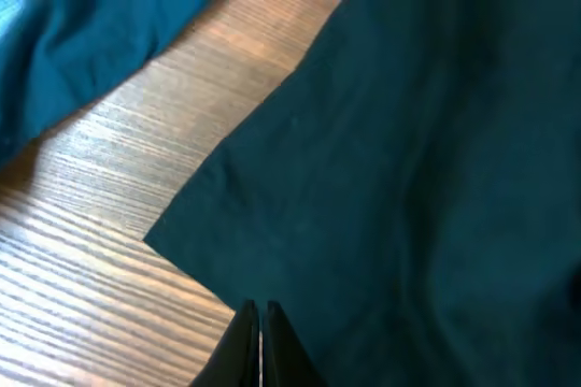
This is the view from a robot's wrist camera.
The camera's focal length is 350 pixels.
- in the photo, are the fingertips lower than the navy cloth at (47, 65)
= yes
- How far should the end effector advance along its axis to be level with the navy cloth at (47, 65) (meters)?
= 0.110
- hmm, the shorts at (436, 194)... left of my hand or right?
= right
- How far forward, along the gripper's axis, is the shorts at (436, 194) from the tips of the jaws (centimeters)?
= 13.3
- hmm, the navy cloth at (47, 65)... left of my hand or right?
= left
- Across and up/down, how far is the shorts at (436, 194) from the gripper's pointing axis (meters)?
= right 0.112 and down 0.027
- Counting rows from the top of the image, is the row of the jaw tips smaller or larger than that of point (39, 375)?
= smaller
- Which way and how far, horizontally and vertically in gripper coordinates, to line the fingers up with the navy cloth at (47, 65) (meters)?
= left 0.106 and up 0.055
